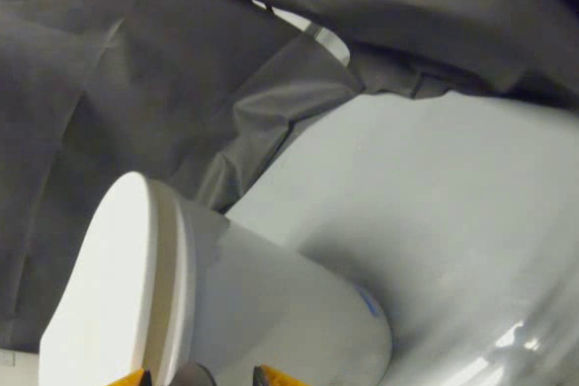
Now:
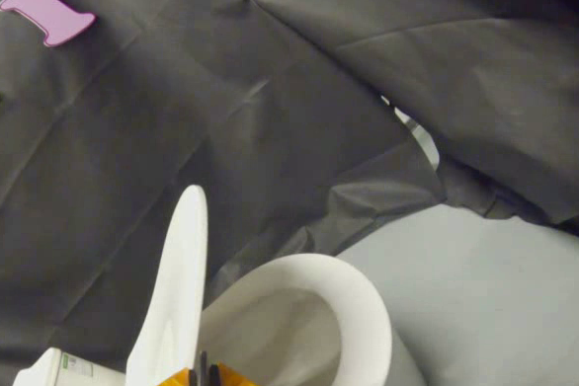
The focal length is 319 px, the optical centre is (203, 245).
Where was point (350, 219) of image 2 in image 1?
[263, 133]
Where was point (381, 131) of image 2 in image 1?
[261, 34]
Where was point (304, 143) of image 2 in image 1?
[182, 69]
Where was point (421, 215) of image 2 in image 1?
[341, 111]
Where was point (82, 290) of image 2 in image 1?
[18, 279]
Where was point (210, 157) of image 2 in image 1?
[92, 111]
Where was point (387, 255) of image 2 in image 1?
[315, 165]
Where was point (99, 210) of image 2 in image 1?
out of view
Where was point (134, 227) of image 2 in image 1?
[38, 203]
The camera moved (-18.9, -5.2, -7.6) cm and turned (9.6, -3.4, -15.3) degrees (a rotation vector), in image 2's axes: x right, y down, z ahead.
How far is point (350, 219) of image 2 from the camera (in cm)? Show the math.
In image 1: (263, 133)
Lens distortion: too large to triangulate
Estimated depth ≈ 97.3 cm
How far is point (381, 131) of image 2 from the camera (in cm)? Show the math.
In image 1: (261, 34)
Lens distortion: too large to triangulate
Estimated depth ≈ 79.0 cm
